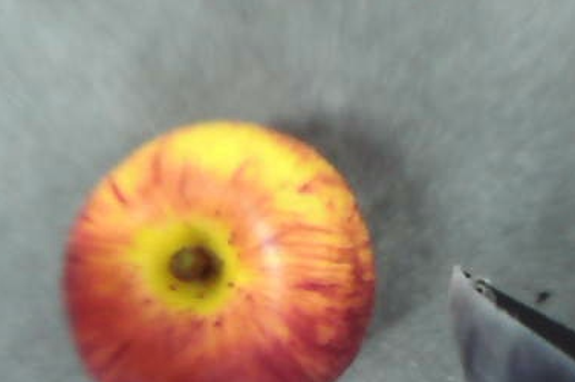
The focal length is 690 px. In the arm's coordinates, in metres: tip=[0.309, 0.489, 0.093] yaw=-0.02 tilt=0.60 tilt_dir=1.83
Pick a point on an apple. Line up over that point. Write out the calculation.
Apple: at (219, 275)
Going straight down, the gripper lands at: (229, 286)
Offset right in the image: about -0.002 m
Offset up in the image: about 0.003 m
Image right, in the arm's axes = (cos(yaw), sin(yaw)) = (cos(-0.02), sin(-0.02)) = (1.000, -0.020)
Image up, in the arm's axes = (-sin(yaw), cos(yaw)) = (0.020, 1.000)
Move = offset right * image right + offset up * image up = -0.002 * (1.000, -0.020) + 0.003 * (0.020, 1.000) = (-0.002, 0.003) m
Goal = tip + move = (0.309, 0.489) + (-0.002, 0.003) = (0.307, 0.492) m
Length of the move = sqrt((-0.002)^2 + 0.003^2) = 0.004 m
Lined up before the move (within 0.02 m)? 0.004 < 0.02, so yes
